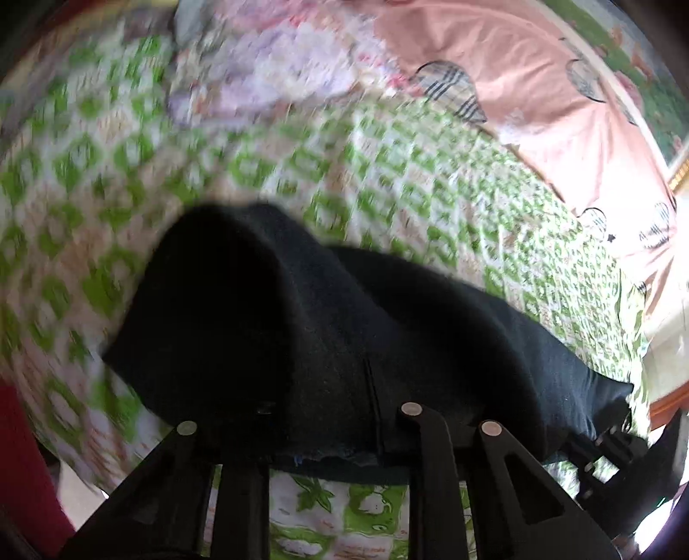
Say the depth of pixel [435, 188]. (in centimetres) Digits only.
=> 30.9
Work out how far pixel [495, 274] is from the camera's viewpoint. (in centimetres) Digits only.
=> 28.3
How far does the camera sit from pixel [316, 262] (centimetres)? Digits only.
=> 14.2
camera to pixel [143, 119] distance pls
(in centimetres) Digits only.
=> 16.6
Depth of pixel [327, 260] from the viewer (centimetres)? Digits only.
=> 14.6
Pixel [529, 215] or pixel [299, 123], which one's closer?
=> pixel [299, 123]
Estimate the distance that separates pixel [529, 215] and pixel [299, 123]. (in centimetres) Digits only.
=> 41.7
